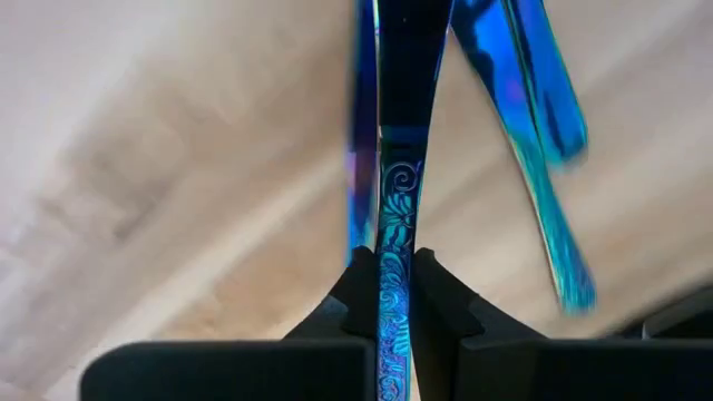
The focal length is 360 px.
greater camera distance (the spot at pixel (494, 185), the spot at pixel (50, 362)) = The spot at pixel (50, 362).
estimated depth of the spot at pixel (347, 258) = 7.3 inches.
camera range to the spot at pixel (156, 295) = 7.7 inches.
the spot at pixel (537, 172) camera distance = 6.5 inches.
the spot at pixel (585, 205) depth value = 6.9 inches.
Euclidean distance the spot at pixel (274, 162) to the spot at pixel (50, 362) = 7.8 inches.
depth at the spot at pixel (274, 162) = 6.3 inches.
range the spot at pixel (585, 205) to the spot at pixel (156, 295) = 9.0 inches.
